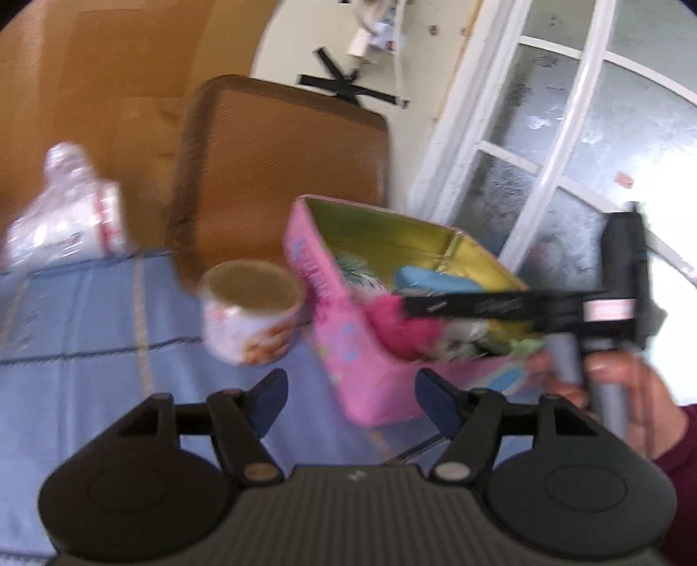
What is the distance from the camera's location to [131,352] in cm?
21.3

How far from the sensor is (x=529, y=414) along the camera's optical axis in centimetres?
8.1

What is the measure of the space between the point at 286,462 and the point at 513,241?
1.677ft

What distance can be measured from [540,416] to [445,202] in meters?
0.66

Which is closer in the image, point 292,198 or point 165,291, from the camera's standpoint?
point 165,291

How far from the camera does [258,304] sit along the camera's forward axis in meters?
0.23

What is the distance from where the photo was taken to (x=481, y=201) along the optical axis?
0.61 meters

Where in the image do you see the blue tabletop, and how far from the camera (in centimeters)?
[87,340], 20.1 centimeters

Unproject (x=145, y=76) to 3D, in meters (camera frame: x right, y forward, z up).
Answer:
(-0.257, 0.260, 0.269)

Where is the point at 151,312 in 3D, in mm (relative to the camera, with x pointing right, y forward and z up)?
(-189, 257, -13)

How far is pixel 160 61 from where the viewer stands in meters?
0.26

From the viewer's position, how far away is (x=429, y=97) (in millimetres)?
550

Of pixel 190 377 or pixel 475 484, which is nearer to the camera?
pixel 475 484

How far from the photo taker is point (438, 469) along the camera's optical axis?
6.0 centimetres

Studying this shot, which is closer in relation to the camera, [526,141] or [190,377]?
[190,377]

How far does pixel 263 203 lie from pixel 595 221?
519 mm

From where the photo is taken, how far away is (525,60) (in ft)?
1.50

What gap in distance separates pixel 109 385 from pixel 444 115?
0.70 metres
